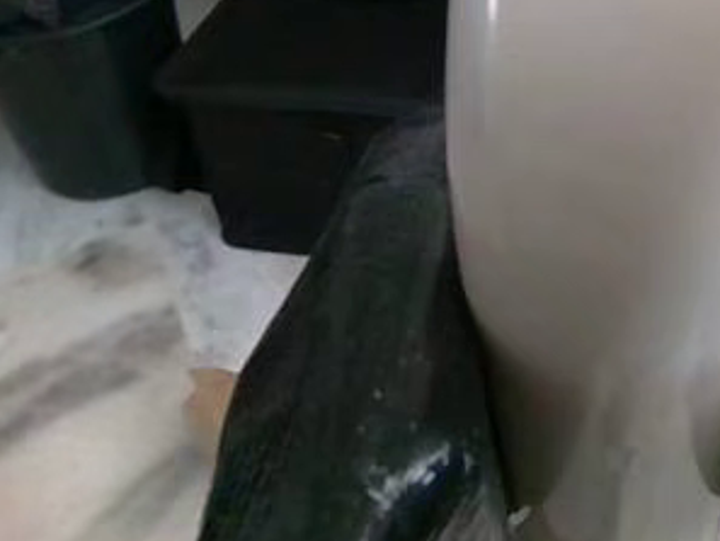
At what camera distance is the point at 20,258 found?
1267 mm

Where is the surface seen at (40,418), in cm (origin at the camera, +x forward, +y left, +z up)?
(109.0, 32.7, -15.0)

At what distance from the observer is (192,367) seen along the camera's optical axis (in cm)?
110.1

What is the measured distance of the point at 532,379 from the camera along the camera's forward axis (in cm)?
6.2

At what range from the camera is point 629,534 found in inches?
2.80

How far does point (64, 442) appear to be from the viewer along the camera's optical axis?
1063 millimetres

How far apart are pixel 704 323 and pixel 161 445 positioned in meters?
1.022

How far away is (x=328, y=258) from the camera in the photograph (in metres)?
0.066

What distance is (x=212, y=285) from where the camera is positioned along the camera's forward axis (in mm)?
1183

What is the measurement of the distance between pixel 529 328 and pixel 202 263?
116.8 cm

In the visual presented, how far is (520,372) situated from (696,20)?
0.026 meters

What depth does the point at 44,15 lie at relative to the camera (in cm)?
115.1

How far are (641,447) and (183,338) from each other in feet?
3.583

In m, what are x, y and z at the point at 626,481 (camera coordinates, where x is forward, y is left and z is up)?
(0.066, -0.018, -0.014)

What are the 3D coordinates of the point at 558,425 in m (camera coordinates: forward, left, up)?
(0.064, -0.013, -0.010)

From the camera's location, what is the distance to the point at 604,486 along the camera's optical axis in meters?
0.067
